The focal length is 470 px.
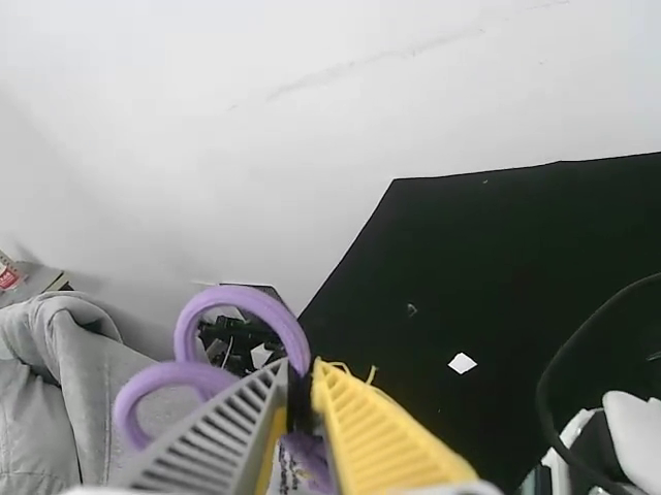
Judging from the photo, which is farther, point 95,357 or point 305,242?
point 305,242

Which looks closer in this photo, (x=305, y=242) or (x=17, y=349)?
(x=17, y=349)

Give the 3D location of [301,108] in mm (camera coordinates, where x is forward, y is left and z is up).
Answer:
(466, 18, 134)

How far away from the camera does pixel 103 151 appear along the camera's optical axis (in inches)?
23.97

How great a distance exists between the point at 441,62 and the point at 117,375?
375 mm

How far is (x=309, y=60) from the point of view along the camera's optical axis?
1.401 ft

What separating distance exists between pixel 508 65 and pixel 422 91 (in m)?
0.071

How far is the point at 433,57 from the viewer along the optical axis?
38.5 centimetres

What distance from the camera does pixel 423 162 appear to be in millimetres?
455

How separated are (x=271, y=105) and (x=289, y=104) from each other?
0.84 inches

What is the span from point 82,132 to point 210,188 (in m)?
0.178

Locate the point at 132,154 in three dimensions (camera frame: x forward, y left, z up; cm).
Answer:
(59.6, 23.6, 11.4)

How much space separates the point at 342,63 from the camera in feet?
1.370

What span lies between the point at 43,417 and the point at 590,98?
494 millimetres

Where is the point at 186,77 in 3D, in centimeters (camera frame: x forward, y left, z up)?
(49.1, 13.9, 17.4)

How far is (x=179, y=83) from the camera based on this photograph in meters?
0.498

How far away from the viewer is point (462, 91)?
396mm

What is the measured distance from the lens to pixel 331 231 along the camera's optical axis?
1.859 ft

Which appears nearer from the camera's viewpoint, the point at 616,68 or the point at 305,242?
the point at 616,68

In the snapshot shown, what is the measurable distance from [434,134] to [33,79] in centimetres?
47.6

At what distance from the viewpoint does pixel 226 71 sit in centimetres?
46.9
